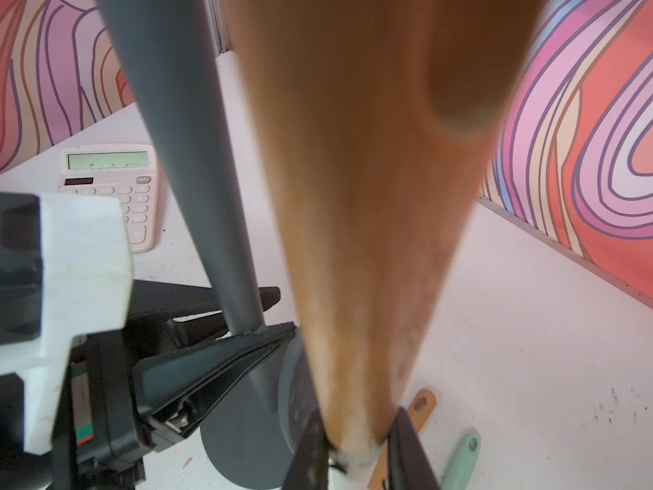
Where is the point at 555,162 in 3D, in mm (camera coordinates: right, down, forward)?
(339, -114, 471)

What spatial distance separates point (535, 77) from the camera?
424mm

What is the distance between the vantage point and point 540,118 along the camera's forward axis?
0.449 metres

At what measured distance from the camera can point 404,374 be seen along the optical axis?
2.81 inches

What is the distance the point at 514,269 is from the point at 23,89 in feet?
2.471

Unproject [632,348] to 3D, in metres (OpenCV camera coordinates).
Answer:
(0.417, 0.131, 0.432)

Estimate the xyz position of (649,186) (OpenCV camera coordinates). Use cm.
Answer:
(42.7, -7.2, 41.1)

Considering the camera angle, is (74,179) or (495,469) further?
(74,179)

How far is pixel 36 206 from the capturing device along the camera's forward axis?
0.333 feet

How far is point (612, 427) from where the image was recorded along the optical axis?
1.256 feet

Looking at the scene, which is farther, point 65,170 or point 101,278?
point 65,170

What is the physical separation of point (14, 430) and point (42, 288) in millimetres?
88

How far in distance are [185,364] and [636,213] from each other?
0.578 metres

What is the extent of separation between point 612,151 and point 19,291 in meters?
0.573

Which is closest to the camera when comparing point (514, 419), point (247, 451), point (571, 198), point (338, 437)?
point (338, 437)

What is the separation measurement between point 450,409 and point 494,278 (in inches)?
7.27

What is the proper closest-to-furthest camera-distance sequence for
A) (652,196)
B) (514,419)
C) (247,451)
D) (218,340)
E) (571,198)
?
(218,340)
(247,451)
(514,419)
(652,196)
(571,198)

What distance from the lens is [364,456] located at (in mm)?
75

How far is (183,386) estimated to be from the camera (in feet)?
0.509

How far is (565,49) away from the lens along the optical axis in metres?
0.387

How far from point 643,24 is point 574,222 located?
0.847ft

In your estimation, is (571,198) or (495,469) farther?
(571,198)

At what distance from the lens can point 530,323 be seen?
0.441 m
